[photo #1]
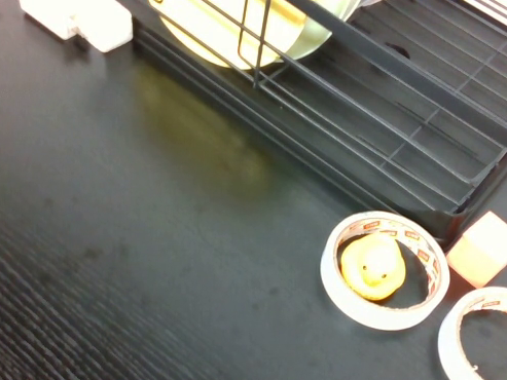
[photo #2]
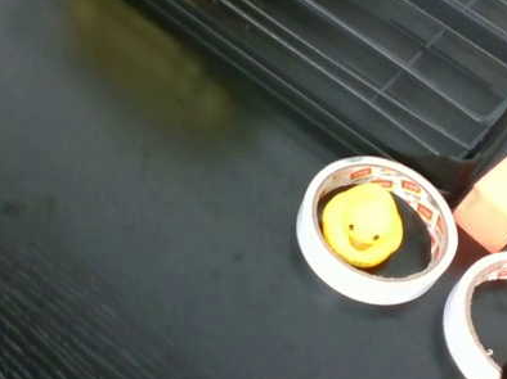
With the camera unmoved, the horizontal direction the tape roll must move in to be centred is left.
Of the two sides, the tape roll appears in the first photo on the right.
